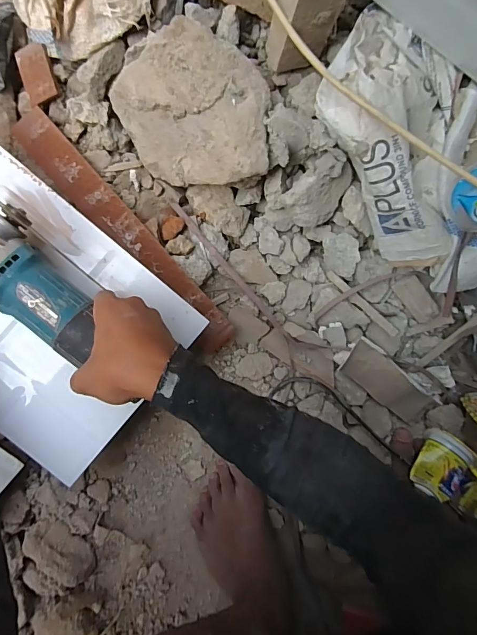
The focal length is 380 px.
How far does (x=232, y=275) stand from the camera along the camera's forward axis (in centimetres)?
53.1

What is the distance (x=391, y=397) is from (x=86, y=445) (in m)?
0.425

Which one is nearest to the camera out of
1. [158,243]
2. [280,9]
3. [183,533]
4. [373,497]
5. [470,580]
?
[470,580]

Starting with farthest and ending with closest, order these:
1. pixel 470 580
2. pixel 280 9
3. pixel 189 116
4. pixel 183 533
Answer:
pixel 183 533, pixel 189 116, pixel 280 9, pixel 470 580

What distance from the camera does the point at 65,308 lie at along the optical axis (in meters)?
0.368

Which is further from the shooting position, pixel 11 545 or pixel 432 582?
pixel 11 545

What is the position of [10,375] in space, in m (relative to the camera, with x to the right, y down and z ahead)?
(-0.266, 0.067, 0.445)

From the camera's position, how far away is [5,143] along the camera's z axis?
0.499 m

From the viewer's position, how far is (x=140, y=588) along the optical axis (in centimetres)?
55.2

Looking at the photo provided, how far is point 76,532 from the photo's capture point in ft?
1.738

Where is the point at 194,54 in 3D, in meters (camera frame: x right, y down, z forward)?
(-0.050, -0.295, 0.409)

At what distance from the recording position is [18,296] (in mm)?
361

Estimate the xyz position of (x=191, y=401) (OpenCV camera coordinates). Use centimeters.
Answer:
(-4.0, 7.0, 32.6)

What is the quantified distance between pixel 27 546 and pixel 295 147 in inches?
23.80

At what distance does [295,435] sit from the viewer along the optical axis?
347 millimetres

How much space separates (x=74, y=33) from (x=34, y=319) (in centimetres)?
34.8

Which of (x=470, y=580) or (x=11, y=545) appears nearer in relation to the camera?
(x=470, y=580)

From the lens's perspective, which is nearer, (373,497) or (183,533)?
(373,497)

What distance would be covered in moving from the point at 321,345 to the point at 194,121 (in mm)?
347

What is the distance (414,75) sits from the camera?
40.8 centimetres

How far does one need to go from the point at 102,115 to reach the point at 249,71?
203 mm

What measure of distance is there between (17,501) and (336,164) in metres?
0.588

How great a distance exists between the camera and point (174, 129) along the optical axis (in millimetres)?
448
